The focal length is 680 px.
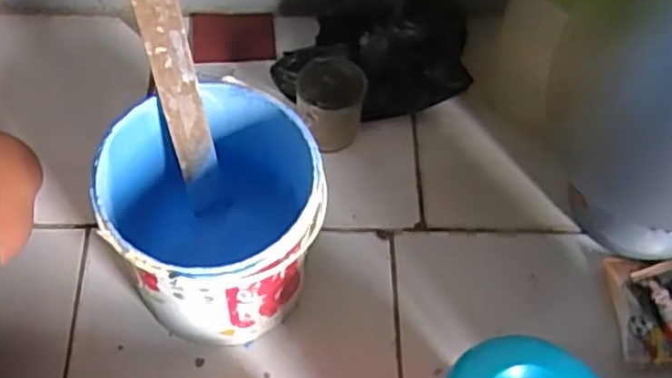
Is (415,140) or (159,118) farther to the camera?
(415,140)

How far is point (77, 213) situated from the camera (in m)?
0.688

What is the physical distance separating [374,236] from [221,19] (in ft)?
1.064

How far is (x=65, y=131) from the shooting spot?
0.715 meters

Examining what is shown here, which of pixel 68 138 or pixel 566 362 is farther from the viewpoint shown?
pixel 68 138

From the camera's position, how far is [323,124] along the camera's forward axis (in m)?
0.699

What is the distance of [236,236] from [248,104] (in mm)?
137

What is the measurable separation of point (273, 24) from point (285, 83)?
0.123 m

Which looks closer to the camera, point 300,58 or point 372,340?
point 372,340

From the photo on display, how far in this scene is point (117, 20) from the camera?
0.808 metres

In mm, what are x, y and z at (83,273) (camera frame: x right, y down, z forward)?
(-257, 86, 668)

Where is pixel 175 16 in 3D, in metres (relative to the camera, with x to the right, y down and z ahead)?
(-0.122, -0.130, 0.514)

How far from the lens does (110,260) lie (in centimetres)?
66.8

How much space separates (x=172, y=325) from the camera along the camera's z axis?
0.624 metres

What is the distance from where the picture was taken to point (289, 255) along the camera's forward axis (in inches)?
21.24

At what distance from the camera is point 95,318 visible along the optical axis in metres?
0.641

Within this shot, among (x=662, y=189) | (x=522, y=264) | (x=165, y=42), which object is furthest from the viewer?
(x=522, y=264)

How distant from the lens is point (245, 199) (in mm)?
643

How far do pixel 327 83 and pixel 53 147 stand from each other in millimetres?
303

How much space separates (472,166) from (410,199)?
7.6 centimetres

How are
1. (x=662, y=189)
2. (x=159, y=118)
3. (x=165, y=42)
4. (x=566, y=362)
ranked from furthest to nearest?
1. (x=662, y=189)
2. (x=159, y=118)
3. (x=165, y=42)
4. (x=566, y=362)

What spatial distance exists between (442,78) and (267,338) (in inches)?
13.21

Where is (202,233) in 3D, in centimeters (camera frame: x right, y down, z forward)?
(-13.0, 4.3, 65.1)
